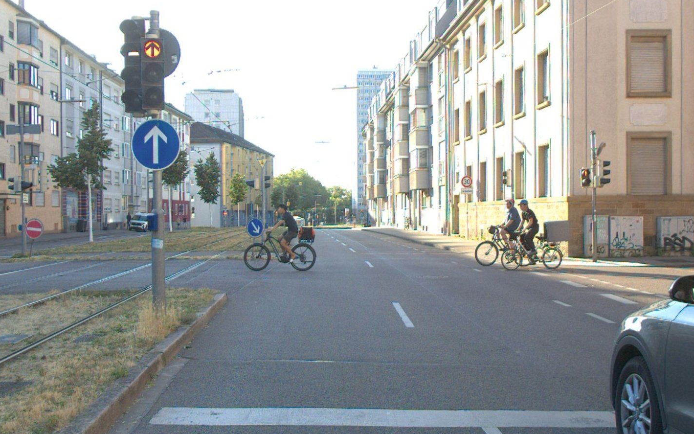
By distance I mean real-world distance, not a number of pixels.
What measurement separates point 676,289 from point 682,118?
25.2 m

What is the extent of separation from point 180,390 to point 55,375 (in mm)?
1078

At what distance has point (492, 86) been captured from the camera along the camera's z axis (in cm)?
3812

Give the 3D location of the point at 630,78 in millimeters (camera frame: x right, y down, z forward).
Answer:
(9856, -4601, 27864)

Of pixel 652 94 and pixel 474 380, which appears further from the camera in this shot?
pixel 652 94

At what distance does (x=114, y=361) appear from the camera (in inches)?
284

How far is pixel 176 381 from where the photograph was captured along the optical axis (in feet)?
22.9

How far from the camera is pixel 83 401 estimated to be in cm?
569

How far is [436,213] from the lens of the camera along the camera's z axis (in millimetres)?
53426

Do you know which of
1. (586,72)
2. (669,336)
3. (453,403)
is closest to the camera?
(669,336)

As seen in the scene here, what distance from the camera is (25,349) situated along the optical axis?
8.38 meters

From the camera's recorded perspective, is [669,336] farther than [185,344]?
No

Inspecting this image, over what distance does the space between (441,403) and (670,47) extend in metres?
24.8

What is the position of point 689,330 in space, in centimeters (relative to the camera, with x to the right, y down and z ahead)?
(189, 60, 443)

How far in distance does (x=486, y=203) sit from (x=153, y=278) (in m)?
24.1

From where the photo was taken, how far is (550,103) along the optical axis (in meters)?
29.7

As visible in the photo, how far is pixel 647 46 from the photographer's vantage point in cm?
2809

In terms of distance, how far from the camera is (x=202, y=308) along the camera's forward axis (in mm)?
11487

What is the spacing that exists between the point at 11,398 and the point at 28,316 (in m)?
5.84

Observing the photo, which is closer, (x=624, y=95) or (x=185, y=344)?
(x=185, y=344)

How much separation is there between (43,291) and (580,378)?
10.7 meters

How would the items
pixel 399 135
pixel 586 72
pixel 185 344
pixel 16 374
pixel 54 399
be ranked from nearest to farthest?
pixel 54 399 → pixel 16 374 → pixel 185 344 → pixel 586 72 → pixel 399 135

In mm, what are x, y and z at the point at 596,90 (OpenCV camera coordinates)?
(8656, -4167, 27750)
